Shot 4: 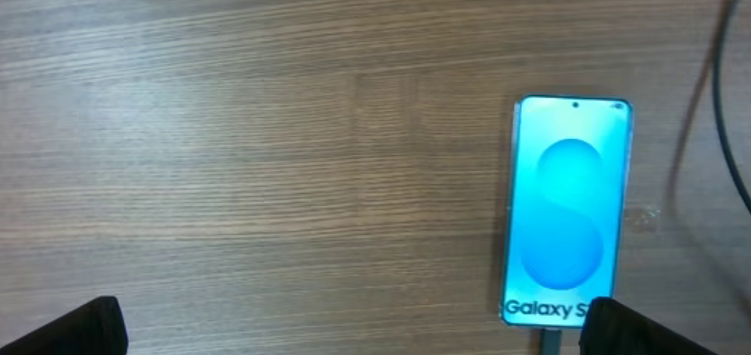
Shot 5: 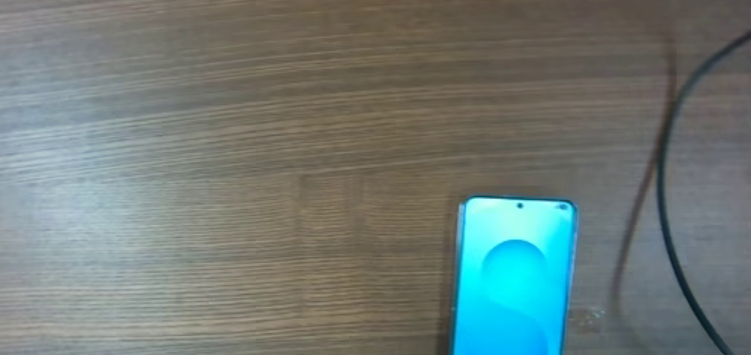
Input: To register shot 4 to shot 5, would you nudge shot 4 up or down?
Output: down
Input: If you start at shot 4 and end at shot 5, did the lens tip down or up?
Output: up
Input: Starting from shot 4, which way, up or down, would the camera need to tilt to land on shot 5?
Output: up
